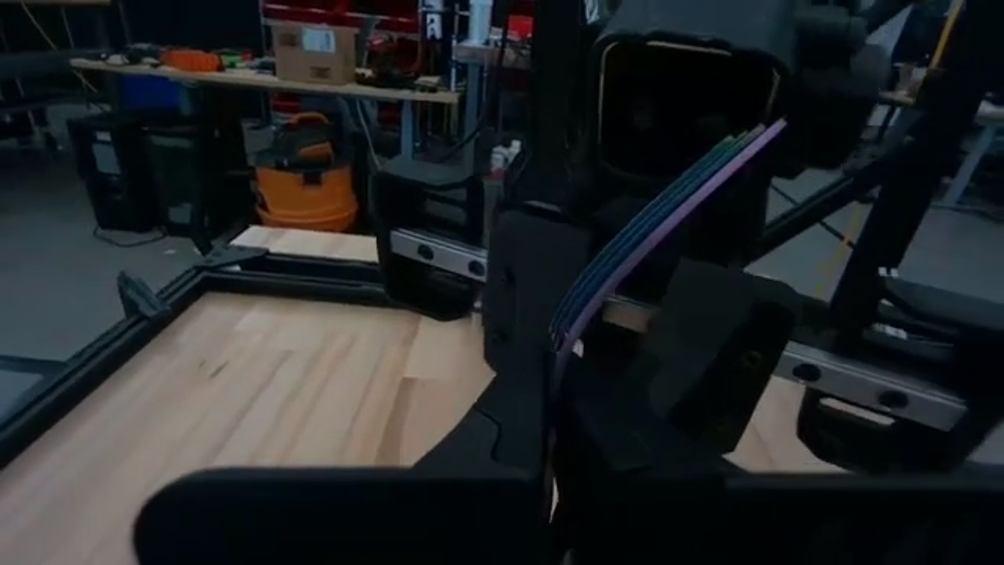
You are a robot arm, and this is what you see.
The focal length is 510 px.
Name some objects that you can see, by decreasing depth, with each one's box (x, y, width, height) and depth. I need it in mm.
1. black storage bin: [144, 118, 109, 119]; 2377 mm
2. black storage bin: [67, 110, 107, 122]; 2363 mm
3. orange shop vacuum: [256, 113, 103, 119]; 2345 mm
4. cardboard box: [271, 22, 87, 63]; 2324 mm
5. wooden workbench: [0, 228, 831, 337]; 447 mm

